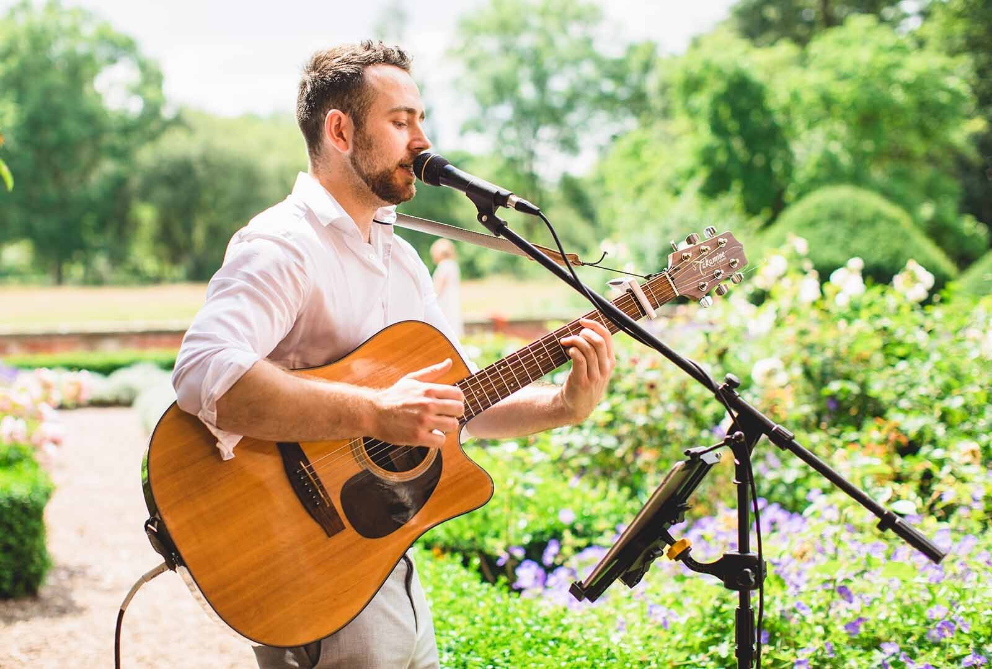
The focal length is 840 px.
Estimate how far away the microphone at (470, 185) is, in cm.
205.7
